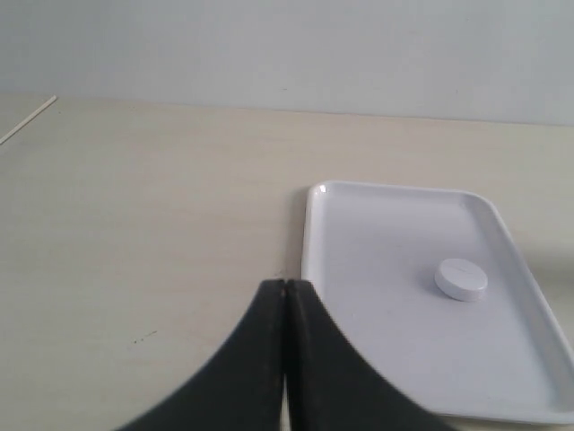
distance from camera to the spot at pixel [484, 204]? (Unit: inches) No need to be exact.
19 in.
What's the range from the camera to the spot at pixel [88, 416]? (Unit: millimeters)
274 mm.
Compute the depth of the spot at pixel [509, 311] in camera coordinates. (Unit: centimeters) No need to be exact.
35 cm.
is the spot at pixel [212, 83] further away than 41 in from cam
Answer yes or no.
No.
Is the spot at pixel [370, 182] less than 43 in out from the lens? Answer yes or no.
Yes.
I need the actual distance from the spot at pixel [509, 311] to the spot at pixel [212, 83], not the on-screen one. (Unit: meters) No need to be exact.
0.49 m.
